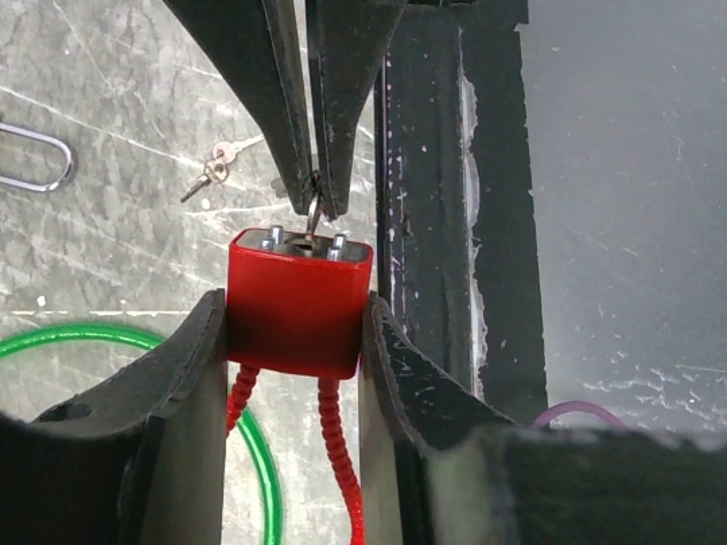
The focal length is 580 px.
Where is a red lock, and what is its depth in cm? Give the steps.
Position in the image: (295, 273)
Edges: (285, 371), (304, 234)
Apparent span = √((304 − 285)² + (371 − 234)²) = 138 px
Actual span ≈ 3.3 cm
Depth = focal length × actual span / apparent span = 580 × 3.3 / 138 = 13.9 cm
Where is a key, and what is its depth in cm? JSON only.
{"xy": [217, 172], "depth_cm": 46.0}
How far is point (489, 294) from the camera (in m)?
0.450
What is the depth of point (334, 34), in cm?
10.0
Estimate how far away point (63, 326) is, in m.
0.431
